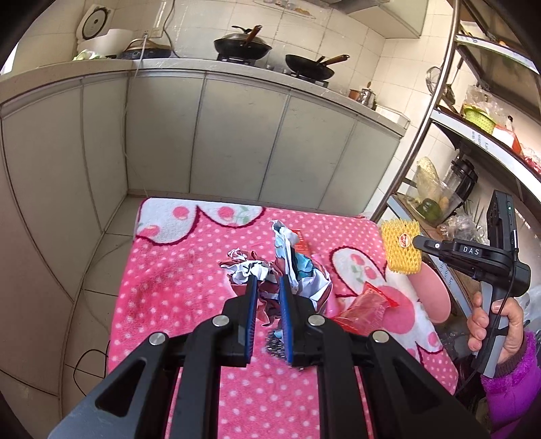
the surface at (375, 351) depth value - 5.7 cm
distance camera to the surface at (113, 253) - 73.0 cm
3D distance between the surface at (248, 131) and the surface at (303, 374) - 97.9 cm
the surface at (194, 144) depth estimate - 91.4 cm
direct distance the surface at (375, 351)–the surface at (113, 111) - 104.3 cm
depth at the surface at (248, 131) - 92.3 cm
d(the surface at (113, 253), the surface at (113, 238)) - 9.2 cm
